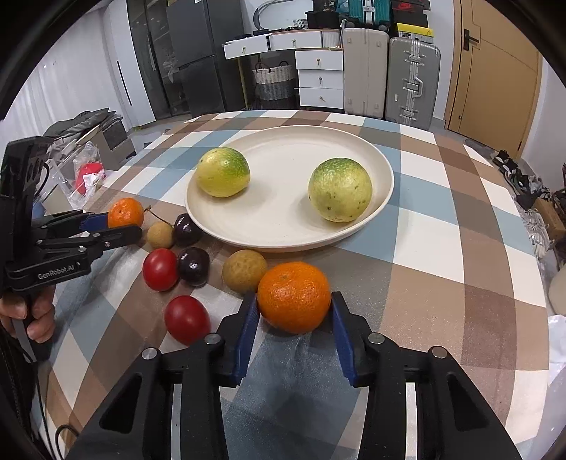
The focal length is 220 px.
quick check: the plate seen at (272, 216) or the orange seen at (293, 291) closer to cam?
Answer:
the orange
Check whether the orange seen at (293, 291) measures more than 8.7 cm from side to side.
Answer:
no
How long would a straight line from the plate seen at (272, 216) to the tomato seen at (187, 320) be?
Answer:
12.3 cm
